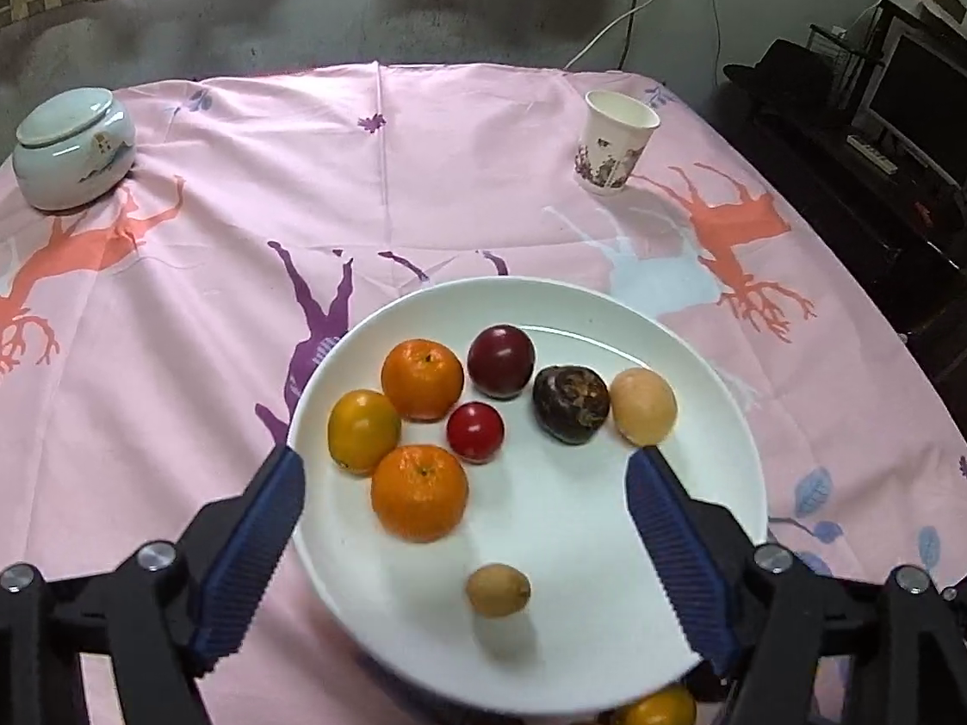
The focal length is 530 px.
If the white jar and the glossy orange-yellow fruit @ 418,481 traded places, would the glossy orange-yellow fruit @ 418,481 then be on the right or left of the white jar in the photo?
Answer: left
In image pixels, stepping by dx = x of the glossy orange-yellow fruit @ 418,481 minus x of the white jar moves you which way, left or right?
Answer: right
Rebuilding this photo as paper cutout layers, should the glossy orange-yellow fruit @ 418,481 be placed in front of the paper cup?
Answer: yes
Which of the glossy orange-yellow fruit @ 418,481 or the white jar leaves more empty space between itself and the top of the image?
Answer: the glossy orange-yellow fruit
